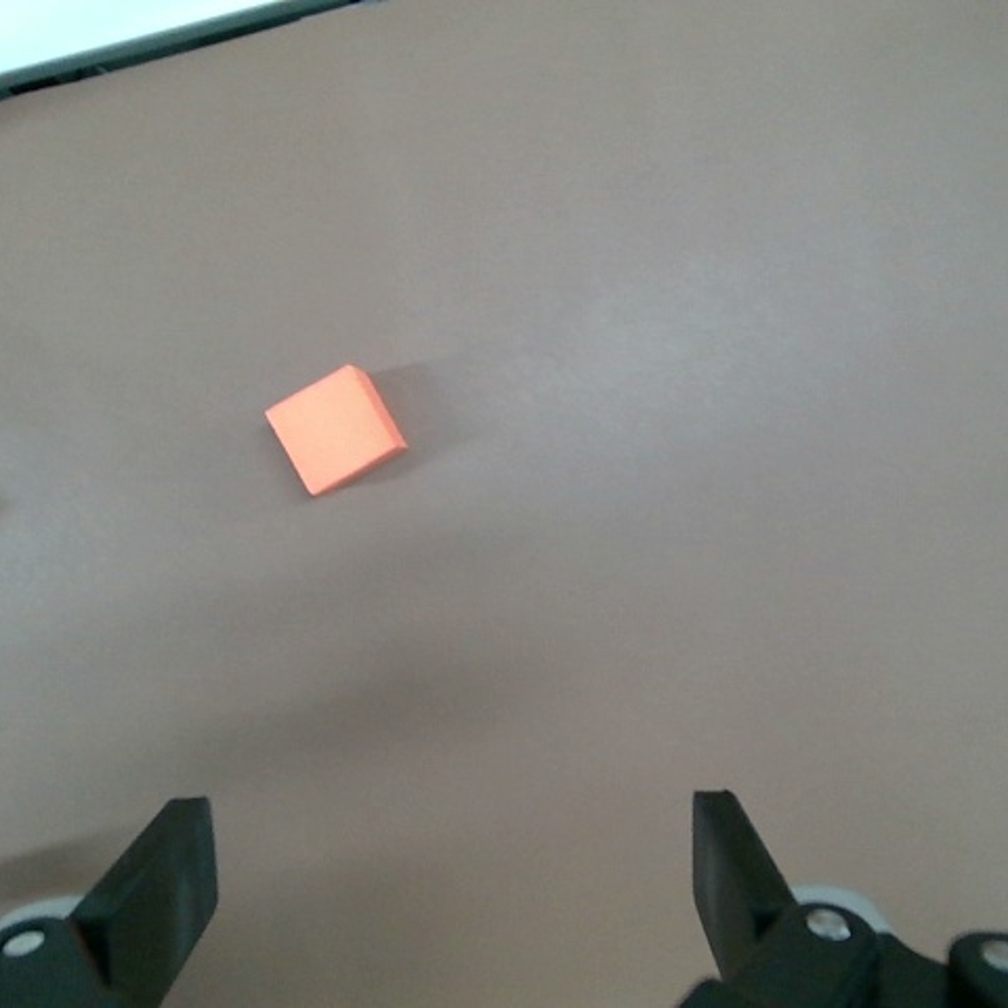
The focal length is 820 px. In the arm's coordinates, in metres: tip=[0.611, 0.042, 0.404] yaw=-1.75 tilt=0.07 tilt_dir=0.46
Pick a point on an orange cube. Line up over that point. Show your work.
Orange cube: pixel (334, 429)
Spot straight below the gripper: (513, 555)
Error right in the image ≈ -0.107 m
Error up in the image ≈ 0.087 m
Image right, in the arm's axes = (cos(yaw), sin(yaw)) = (cos(-1.75), sin(-1.75)) = (-0.178, -0.984)
Image up, in the arm's axes = (-sin(yaw), cos(yaw)) = (0.984, -0.178)
Move = error right · image right + error up · image up = -0.107 · (-0.178, -0.984) + 0.087 · (0.984, -0.178) = (0.105, 0.090) m
New position = tip + move = (0.611, 0.042) + (0.105, 0.090) = (0.716, 0.132) m
Length of the move = √(0.105² + 0.090²) = 0.138 m
Lined up before the move (within 0.02 m)? 0.138 ≥ 0.02, so no
